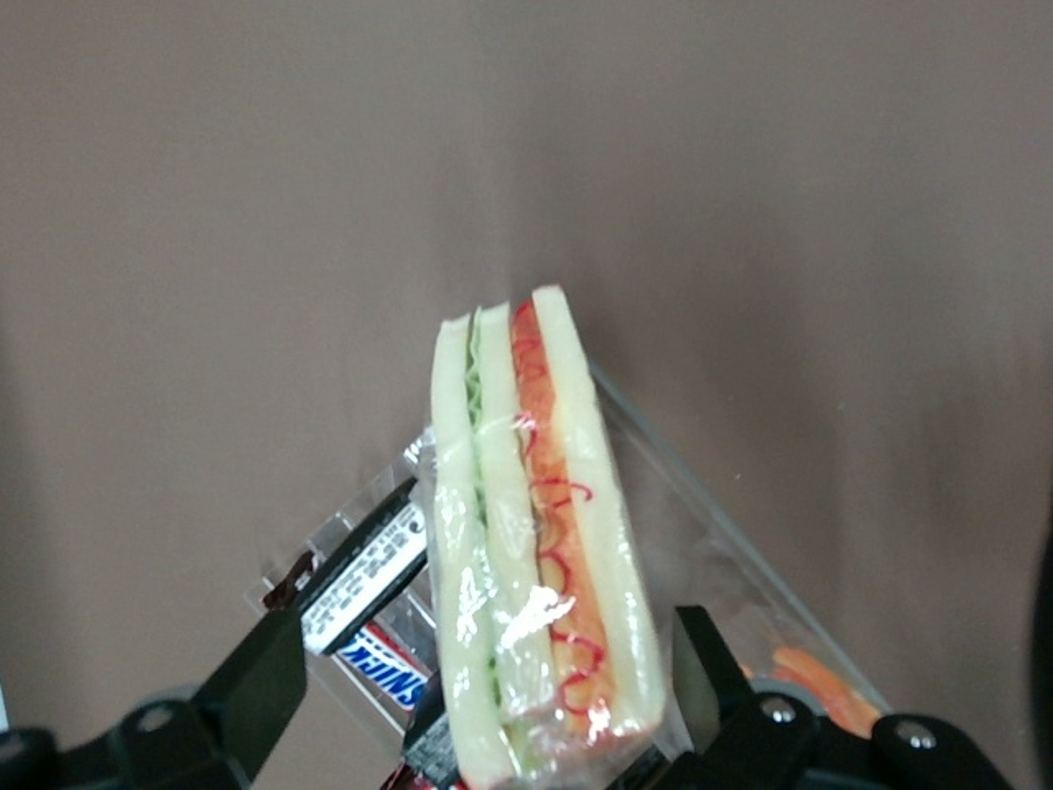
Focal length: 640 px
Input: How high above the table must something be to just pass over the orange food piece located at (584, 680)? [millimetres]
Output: The top of the orange food piece located at (584, 680) is 248 millimeters above the table.
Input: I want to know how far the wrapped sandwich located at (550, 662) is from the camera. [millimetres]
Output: Along the camera's viewing axis, the wrapped sandwich located at (550, 662) is 144 millimeters out.
